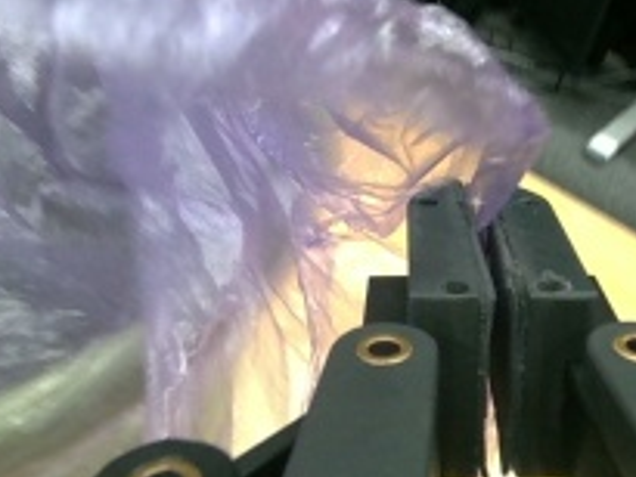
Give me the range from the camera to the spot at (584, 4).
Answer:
64.5 in
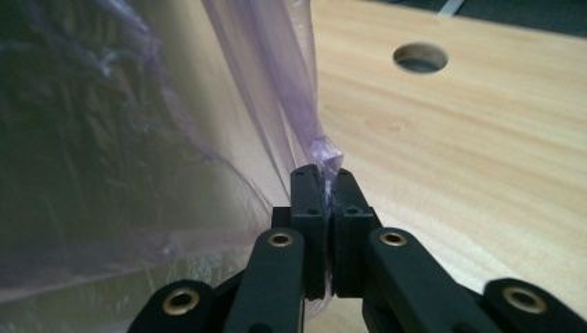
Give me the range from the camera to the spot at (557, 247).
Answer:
6.8 in
